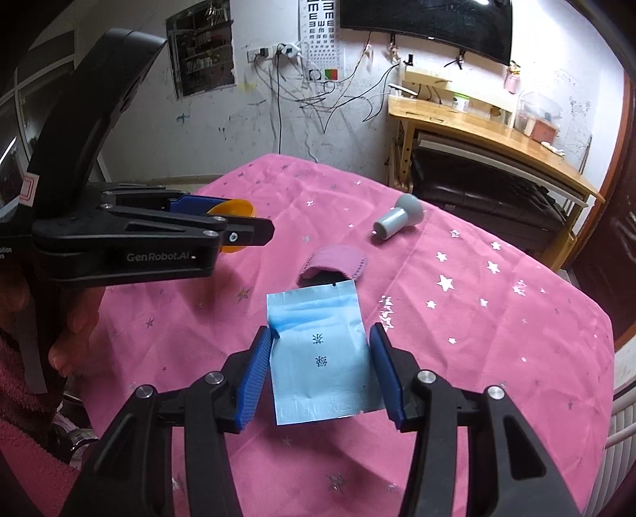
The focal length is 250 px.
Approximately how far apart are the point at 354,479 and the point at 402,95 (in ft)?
4.791

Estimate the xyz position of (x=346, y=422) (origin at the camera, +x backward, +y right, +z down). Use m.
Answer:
(-0.119, 0.016, 0.086)

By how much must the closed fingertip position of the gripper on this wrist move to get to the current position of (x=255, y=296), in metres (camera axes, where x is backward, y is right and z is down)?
(-0.050, -0.049, -0.018)

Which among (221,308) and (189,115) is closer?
(221,308)

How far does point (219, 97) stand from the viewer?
1.282 metres

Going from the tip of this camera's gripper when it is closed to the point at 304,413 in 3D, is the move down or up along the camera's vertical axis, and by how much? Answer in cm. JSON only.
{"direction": "down", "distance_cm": 2.6}

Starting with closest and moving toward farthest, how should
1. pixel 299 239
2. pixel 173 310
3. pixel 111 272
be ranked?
pixel 111 272
pixel 173 310
pixel 299 239

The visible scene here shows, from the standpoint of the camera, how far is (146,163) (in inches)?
71.92

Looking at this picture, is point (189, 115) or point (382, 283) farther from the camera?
point (189, 115)

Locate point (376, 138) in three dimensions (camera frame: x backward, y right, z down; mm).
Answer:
(-1307, 348, -812)

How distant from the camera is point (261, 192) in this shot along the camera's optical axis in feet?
0.918

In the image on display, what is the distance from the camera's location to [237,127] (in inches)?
57.09

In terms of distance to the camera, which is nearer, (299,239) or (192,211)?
(192,211)

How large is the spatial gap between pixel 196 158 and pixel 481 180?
6.661 feet

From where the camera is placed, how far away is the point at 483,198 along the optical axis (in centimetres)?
80.9

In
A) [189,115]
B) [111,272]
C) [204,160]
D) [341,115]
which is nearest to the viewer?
[111,272]

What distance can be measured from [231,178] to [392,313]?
27.9 centimetres

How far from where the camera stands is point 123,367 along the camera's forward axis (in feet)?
0.429

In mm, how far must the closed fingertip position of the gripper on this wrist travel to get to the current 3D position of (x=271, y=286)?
72

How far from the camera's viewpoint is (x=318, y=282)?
7.35 inches

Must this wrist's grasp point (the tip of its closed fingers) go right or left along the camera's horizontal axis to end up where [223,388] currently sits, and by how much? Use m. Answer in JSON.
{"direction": "left", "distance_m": 0.033}

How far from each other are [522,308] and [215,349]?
0.837 ft

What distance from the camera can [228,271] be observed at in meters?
0.196

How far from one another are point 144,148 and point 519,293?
2711 millimetres

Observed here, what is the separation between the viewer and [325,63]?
3.347 feet

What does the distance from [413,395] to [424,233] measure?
19.1 cm

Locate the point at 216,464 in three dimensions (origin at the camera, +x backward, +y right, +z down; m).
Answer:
(-0.040, -0.024, 0.045)
